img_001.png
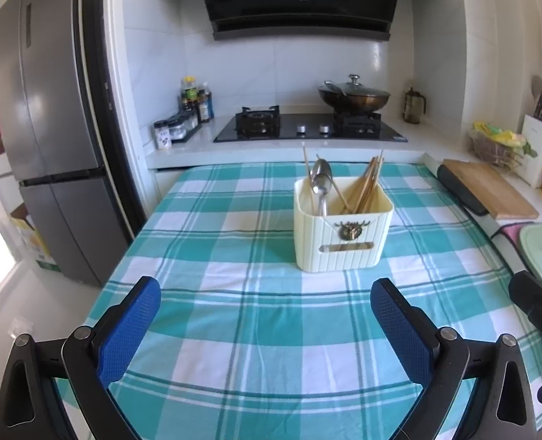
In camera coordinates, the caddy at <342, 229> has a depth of 0.380 metres.
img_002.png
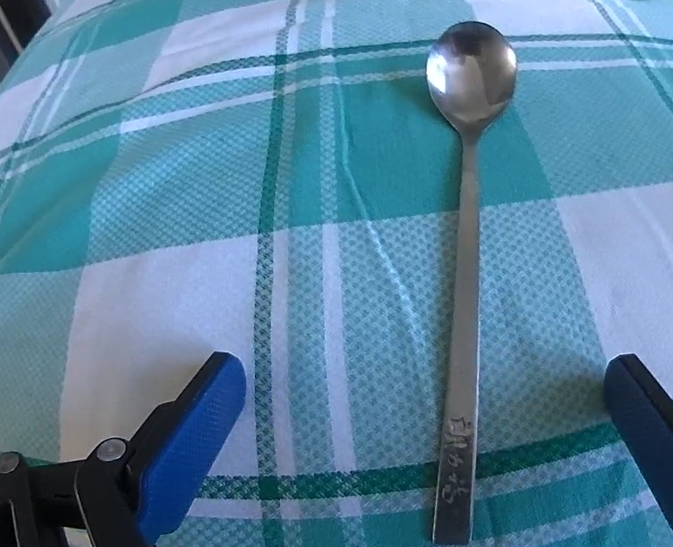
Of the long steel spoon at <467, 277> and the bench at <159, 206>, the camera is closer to the long steel spoon.
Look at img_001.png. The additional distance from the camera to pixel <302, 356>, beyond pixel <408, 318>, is 0.234 metres.
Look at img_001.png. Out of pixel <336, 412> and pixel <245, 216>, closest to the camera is pixel <336, 412>.
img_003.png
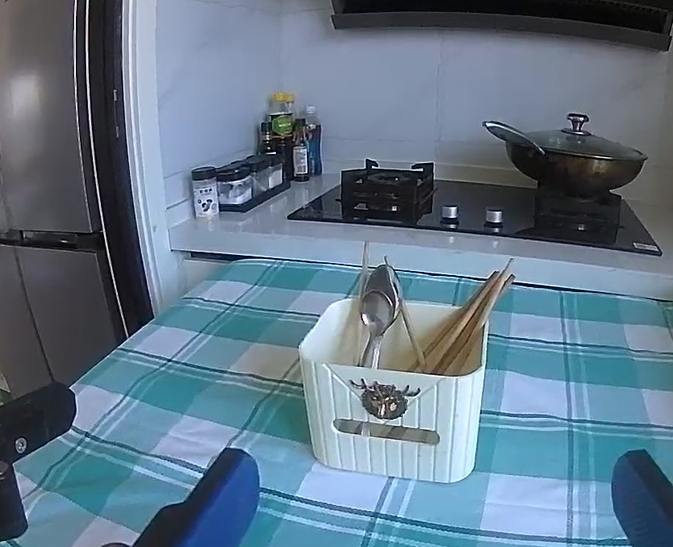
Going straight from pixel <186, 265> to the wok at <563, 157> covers 0.813 metres.
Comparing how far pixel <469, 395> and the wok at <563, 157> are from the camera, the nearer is pixel <469, 395>.
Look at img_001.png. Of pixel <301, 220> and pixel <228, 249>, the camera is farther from pixel <228, 249>.
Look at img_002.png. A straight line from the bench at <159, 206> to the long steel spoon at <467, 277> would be 0.114 metres long.
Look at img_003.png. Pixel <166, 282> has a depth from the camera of 1.045 metres.
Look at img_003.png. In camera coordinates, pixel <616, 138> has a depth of 1.137 metres.
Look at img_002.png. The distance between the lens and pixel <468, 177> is 0.137 metres.
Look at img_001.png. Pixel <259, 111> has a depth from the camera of 1.083 metres.
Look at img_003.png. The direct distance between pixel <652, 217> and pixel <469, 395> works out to 0.929 metres.
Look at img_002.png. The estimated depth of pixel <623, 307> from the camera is 0.108 metres.
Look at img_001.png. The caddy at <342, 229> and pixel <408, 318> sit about 0.309 metres from each other.
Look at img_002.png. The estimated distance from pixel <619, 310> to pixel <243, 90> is 0.172 metres.
